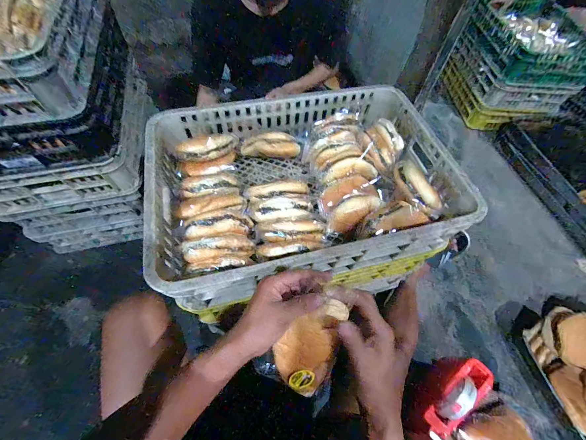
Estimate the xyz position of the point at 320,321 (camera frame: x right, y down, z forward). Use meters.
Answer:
(0.034, 0.122, 0.319)

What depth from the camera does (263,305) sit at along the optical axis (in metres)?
0.323

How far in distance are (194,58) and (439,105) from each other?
4.565 ft

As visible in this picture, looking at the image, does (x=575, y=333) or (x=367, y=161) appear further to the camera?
(x=575, y=333)

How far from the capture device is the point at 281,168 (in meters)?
0.691

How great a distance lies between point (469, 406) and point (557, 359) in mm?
526

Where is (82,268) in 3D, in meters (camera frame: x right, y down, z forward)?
(-0.815, 0.186, 1.021)

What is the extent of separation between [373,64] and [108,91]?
89.5 centimetres

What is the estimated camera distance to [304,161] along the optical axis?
689 millimetres

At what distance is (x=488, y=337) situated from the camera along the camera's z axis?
886 mm

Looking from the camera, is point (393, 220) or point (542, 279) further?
point (542, 279)

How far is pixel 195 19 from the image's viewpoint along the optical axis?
83.6 centimetres

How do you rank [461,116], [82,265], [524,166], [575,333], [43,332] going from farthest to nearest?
[461,116], [524,166], [82,265], [43,332], [575,333]

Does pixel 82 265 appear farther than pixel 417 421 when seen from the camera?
Yes

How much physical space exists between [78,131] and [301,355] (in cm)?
70.5

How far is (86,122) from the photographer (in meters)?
0.624

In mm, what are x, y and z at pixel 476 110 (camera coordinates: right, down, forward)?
(991, -592, 1423)

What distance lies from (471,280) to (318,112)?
0.847 meters

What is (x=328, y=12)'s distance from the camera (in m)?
0.826

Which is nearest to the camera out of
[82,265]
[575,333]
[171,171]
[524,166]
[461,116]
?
[171,171]

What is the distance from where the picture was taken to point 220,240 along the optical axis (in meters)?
0.475

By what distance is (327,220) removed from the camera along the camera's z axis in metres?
0.594

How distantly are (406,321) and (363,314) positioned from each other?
0.469 metres
